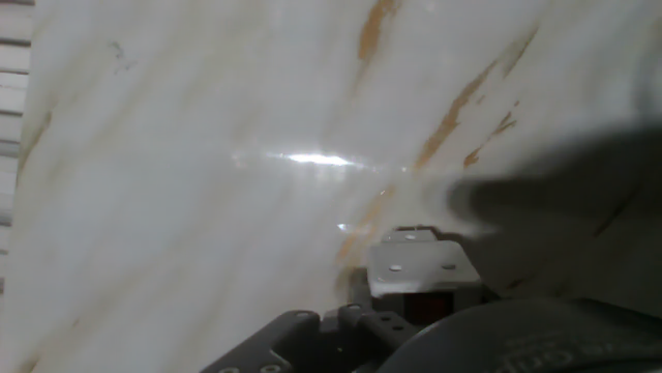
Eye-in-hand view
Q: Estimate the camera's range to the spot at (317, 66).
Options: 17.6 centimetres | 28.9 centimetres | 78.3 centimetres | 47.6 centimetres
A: 28.9 centimetres
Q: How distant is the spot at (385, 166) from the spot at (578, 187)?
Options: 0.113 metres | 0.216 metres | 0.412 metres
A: 0.113 metres
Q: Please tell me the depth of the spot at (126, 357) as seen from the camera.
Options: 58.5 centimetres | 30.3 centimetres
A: 30.3 centimetres
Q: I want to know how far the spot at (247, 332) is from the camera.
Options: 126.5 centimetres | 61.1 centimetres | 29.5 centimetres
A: 29.5 centimetres
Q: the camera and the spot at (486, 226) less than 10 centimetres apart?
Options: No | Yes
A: No
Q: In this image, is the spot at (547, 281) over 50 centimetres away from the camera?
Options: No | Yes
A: No
